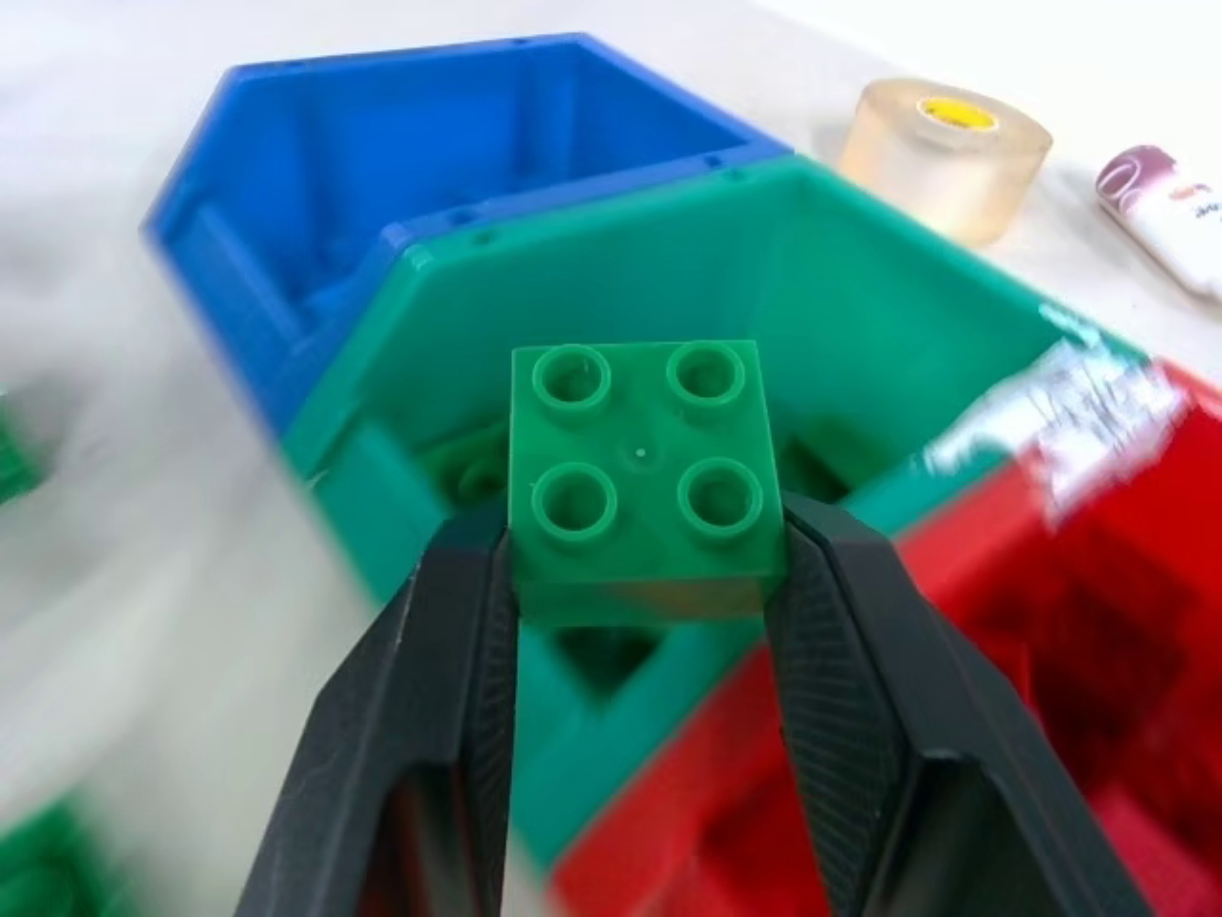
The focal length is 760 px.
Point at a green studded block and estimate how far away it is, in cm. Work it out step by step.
Position in the image: (646, 478)
Opposite edges: (640, 342), (649, 625)
Size in pixels = √((649 − 640)² + (625 − 342)²) = 283 px
Actual size ≈ 3.8 cm
Distance from the camera = focal length × actual size / size in pixels = 760 × 3.8 / 283 = 10.2 cm
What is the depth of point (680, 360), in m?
0.100
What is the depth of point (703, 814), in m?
0.103
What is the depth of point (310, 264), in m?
0.277
